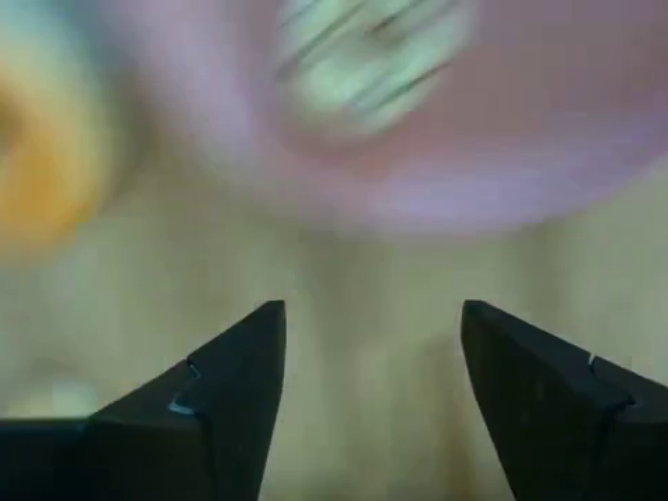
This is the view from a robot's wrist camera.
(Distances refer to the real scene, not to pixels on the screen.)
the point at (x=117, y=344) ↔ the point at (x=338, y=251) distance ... 10.9 cm
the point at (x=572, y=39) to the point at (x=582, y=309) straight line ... 9.7 cm
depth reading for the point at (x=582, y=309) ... 17.2 cm
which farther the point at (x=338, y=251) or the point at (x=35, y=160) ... the point at (x=338, y=251)
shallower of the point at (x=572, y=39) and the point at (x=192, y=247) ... the point at (x=572, y=39)
